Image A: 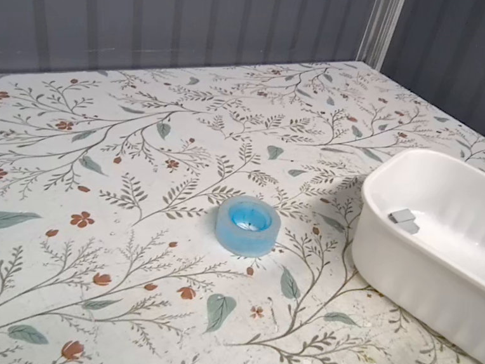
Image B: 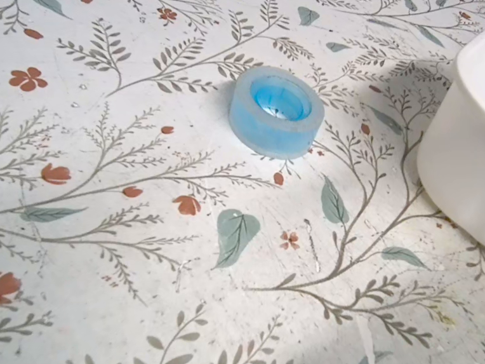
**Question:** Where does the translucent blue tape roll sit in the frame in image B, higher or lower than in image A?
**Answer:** higher

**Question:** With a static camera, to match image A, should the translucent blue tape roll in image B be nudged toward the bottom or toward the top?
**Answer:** toward the bottom

